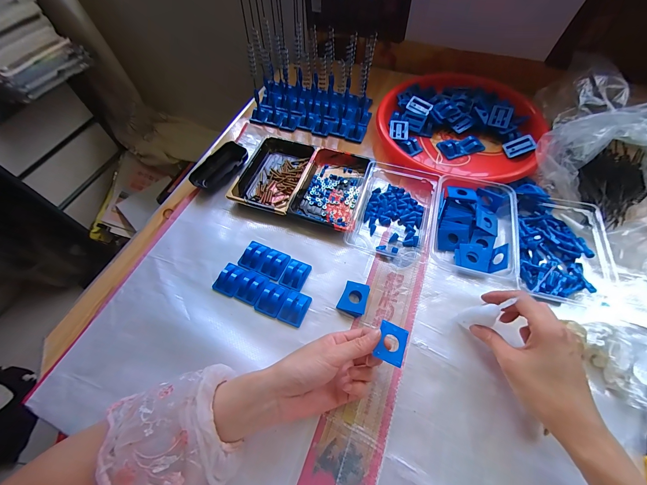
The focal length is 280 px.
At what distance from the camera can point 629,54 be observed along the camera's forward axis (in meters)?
0.500

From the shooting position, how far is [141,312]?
381 millimetres

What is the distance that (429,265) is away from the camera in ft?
1.340

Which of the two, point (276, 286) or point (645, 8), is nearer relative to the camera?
point (276, 286)

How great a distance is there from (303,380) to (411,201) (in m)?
0.326

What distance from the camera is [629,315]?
0.362 metres

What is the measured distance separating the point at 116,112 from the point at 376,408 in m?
1.291

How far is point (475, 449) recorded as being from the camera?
294mm

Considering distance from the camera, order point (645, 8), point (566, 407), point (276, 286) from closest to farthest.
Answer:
point (566, 407) → point (276, 286) → point (645, 8)

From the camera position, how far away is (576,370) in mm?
251

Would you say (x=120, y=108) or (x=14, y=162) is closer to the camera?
(x=14, y=162)

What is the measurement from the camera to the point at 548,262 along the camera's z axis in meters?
0.401

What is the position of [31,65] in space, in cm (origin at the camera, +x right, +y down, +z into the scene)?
(-77.0, -46.7, 73.4)

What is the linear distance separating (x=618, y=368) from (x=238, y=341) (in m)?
0.449

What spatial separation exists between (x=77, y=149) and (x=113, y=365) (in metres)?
0.978

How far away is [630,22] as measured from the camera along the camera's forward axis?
1.530 ft

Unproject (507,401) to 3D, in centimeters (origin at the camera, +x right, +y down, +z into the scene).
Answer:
(21.0, 18.1, 31.7)

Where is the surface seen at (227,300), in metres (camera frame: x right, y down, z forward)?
(-0.134, 0.081, 0.390)

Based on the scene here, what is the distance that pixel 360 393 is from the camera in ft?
0.966

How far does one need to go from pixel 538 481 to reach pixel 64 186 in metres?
1.425

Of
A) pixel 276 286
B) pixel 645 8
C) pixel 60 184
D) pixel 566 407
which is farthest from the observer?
pixel 60 184

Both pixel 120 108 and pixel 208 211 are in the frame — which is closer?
pixel 208 211

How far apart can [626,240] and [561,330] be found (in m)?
0.266
